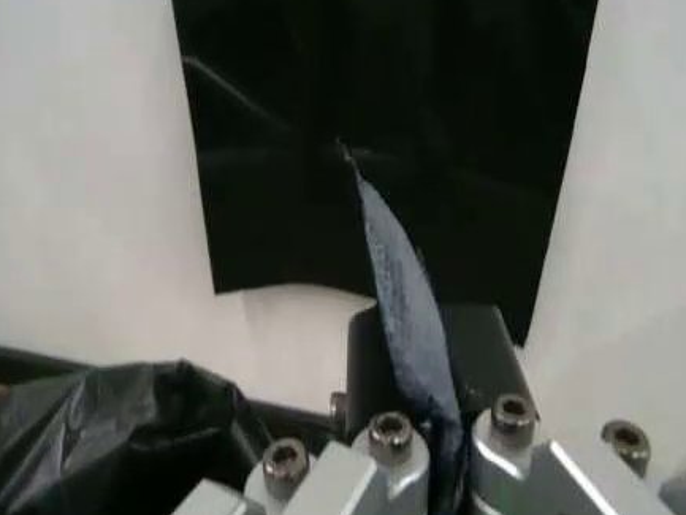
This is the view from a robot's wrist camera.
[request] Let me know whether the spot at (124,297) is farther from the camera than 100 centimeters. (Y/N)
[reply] N
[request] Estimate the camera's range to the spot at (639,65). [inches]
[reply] 15.0 inches
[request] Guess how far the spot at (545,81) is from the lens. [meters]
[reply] 0.369 meters
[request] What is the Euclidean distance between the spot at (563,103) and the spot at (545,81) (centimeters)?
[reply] 1.8 centimeters
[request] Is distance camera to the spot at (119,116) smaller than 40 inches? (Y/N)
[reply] Y
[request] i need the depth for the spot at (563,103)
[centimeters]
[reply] 37.2 centimeters
